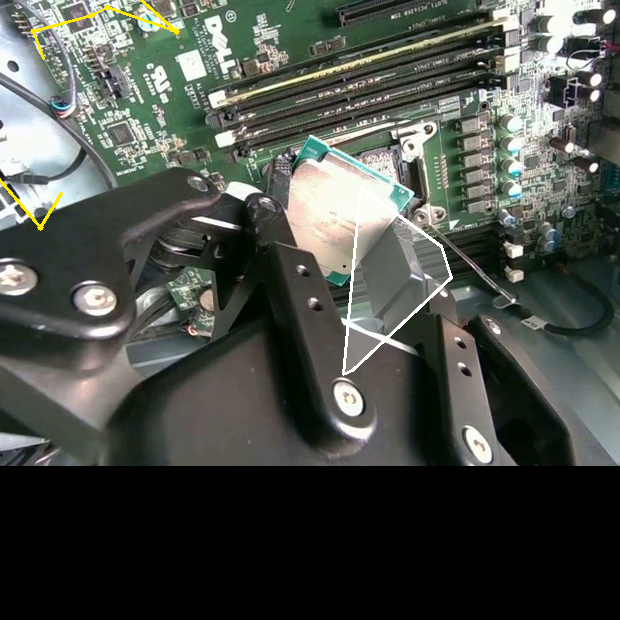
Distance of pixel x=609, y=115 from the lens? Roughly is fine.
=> I'd estimate 8 inches.
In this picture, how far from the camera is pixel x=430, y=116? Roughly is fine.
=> Roughly 8 inches from the viewpoint.
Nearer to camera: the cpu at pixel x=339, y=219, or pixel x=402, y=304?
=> Pixel x=402, y=304 is the nearer one.
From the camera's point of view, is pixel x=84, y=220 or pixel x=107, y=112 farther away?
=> The farther one is pixel x=107, y=112.
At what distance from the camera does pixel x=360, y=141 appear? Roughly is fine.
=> 9 inches, roughly.
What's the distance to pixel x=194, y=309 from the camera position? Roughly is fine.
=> Approximately 11 inches.
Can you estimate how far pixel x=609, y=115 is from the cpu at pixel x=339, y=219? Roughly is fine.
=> Approximately 7 inches.
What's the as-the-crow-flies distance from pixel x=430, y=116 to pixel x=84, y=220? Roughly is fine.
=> About 7 inches.
